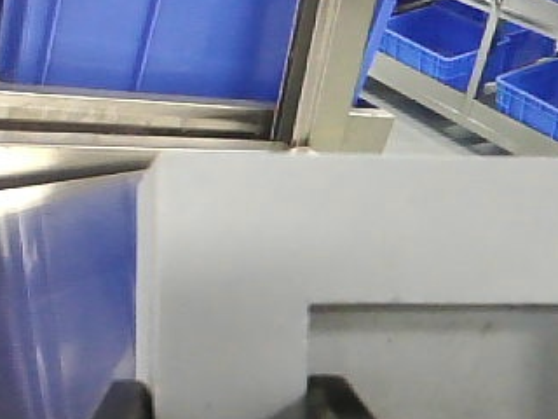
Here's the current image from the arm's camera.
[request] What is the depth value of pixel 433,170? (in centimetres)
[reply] 11.8 cm
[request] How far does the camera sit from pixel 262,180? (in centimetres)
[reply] 11.4 cm
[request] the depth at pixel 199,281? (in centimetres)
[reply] 11.2 cm
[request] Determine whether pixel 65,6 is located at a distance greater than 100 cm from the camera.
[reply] no
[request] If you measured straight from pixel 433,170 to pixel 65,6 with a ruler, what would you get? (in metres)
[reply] 0.690 m
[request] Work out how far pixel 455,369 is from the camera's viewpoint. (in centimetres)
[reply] 12.5 cm
